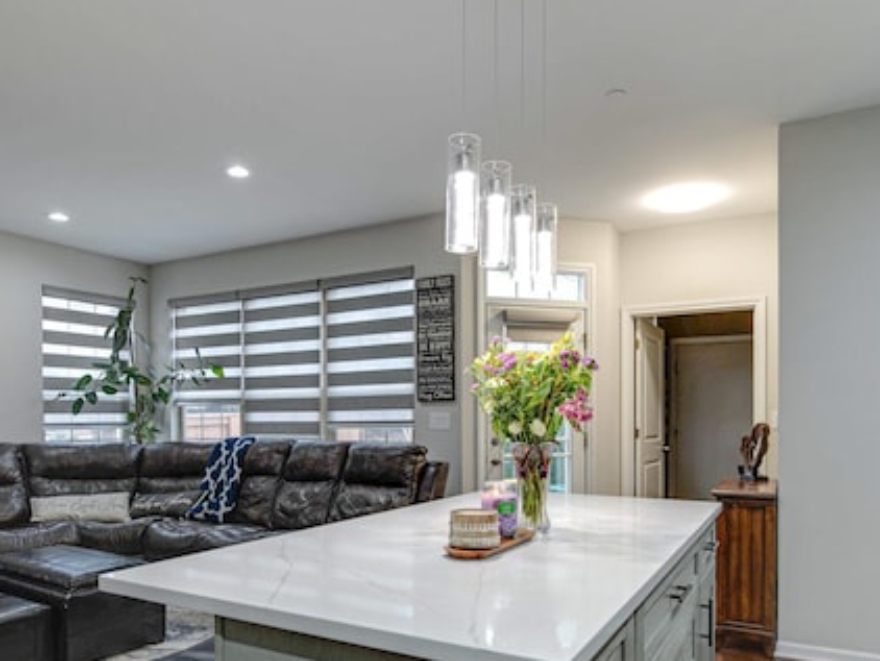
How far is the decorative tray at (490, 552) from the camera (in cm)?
171.3
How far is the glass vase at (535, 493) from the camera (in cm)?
205.8
